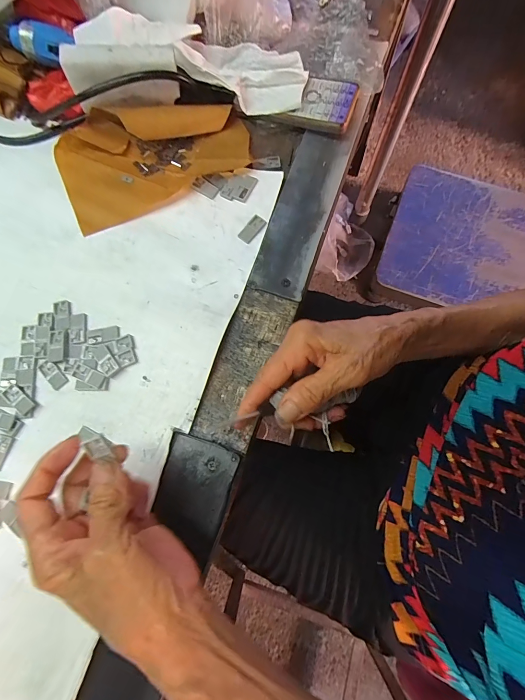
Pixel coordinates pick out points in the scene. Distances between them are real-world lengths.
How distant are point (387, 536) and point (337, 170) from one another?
0.348 m

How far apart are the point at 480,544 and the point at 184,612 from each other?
18.9 cm

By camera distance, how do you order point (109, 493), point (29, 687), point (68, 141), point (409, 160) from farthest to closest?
point (409, 160), point (68, 141), point (29, 687), point (109, 493)

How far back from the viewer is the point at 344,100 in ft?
1.169

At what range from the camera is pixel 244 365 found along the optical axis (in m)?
0.305

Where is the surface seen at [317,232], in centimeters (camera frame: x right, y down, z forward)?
(5.2, -11.3, 33.6)

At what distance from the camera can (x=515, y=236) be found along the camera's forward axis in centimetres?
95.7

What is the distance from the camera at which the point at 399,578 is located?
29.5 centimetres

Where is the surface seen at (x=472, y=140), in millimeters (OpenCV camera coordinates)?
(736, -733, 1233)

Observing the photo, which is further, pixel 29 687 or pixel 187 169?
pixel 187 169

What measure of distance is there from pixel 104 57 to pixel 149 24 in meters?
0.078

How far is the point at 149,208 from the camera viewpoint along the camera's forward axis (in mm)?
351

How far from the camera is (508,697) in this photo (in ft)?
0.587

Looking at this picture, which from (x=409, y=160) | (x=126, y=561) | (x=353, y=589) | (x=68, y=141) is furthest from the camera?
(x=409, y=160)

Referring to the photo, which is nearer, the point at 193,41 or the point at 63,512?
the point at 63,512

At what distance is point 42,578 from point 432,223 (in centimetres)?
109.5

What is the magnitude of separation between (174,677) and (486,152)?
1544mm

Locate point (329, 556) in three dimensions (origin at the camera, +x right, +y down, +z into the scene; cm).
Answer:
(6.0, 18.6, 31.6)

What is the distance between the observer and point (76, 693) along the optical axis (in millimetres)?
230

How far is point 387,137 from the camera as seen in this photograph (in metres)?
0.783

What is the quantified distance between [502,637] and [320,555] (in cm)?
15.0

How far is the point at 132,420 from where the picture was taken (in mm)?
293

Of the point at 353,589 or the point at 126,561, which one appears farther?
the point at 353,589
